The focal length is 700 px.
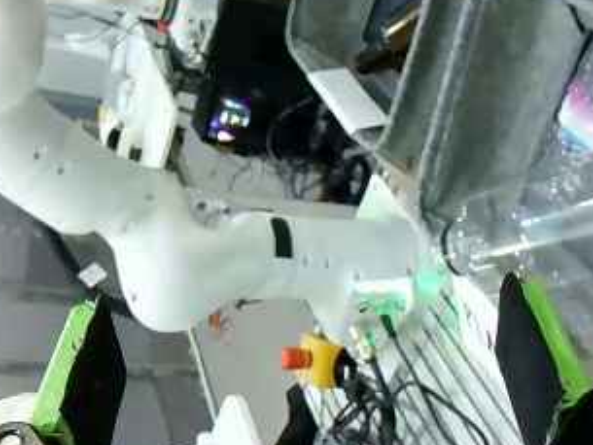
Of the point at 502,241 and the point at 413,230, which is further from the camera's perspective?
the point at 413,230

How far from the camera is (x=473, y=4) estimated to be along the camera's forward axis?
0.49 m

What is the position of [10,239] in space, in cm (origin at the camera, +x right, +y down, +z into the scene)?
(-161.5, 12.5, 379.4)

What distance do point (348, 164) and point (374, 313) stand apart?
1.57m

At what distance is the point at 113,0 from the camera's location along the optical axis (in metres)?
1.80

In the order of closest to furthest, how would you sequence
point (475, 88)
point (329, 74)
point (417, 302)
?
point (475, 88), point (329, 74), point (417, 302)

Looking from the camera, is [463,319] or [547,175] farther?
[463,319]

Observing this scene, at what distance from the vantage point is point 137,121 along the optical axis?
84.54 inches

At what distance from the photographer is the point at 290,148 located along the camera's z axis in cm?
254.6

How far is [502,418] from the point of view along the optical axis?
75.7 centimetres

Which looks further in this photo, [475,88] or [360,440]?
[360,440]

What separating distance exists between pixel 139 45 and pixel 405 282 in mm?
1619

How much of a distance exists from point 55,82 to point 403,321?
15.442ft

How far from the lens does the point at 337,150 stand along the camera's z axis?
99.49 inches

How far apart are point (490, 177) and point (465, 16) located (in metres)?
0.15

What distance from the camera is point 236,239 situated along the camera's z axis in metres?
0.85

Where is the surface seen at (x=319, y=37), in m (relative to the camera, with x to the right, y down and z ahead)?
(0.029, -0.221, 0.829)

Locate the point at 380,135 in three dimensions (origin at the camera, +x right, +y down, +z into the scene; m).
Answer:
(0.081, -0.084, 0.677)

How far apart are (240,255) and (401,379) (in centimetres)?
26.9

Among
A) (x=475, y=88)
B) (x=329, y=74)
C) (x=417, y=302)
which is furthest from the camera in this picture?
(x=417, y=302)

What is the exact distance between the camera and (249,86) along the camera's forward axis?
2.04m

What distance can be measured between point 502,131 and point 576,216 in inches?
3.77

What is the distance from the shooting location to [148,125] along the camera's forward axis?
205.1cm
